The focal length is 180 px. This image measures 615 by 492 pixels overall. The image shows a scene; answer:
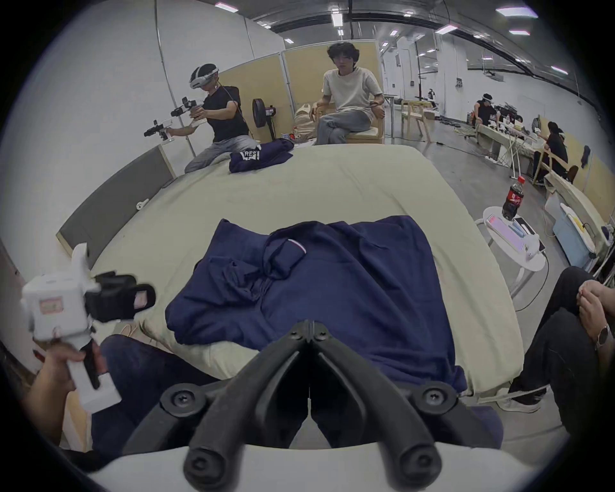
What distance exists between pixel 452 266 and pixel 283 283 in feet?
1.176

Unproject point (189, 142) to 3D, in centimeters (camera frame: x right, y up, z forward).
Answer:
(-127.8, 111.9, 149.3)

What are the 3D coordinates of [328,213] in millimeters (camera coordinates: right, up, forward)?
(57, 90, 499)

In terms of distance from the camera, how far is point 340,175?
0.660 metres

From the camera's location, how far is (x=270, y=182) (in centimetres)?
72.5

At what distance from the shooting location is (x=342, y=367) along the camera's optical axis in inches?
2.56

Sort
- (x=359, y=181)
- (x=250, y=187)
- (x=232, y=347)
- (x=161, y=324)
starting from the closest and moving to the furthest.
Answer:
(x=232, y=347) < (x=161, y=324) < (x=359, y=181) < (x=250, y=187)

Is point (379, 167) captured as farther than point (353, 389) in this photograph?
Yes

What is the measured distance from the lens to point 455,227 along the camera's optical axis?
0.380m

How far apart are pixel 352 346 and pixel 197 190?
1.057 meters

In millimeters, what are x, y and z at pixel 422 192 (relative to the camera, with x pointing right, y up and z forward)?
(379, 177, 508)

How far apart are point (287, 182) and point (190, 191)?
2.193 ft

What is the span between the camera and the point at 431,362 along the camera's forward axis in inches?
7.58

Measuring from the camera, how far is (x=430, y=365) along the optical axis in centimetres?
19.1

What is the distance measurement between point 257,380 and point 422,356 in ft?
0.848

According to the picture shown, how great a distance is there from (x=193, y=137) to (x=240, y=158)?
4.212ft

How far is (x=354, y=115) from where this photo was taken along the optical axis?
3.831 ft

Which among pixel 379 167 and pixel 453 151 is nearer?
pixel 379 167

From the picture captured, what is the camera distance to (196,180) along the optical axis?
105.0 cm

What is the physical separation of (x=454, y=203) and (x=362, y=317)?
49.0cm

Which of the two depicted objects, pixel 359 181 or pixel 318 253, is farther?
pixel 359 181

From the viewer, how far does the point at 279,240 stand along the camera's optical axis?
0.413m

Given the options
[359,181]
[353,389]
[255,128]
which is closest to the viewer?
[353,389]
